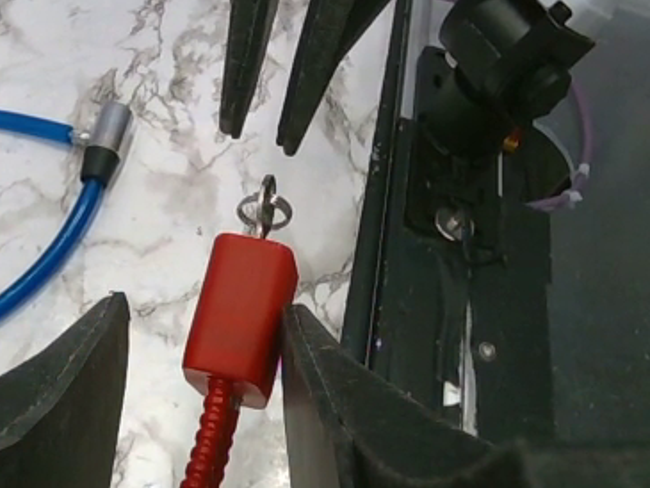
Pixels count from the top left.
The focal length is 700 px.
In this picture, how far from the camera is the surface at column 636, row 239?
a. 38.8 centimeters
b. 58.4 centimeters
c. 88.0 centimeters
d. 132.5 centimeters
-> b
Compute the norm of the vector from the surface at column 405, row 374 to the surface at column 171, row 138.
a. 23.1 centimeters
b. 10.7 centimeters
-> a
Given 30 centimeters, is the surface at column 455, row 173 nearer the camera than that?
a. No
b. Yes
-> a
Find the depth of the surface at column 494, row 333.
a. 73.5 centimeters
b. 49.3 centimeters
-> b
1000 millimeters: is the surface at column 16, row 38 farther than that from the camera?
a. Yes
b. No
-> b
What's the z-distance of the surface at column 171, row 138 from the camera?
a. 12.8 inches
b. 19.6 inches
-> b
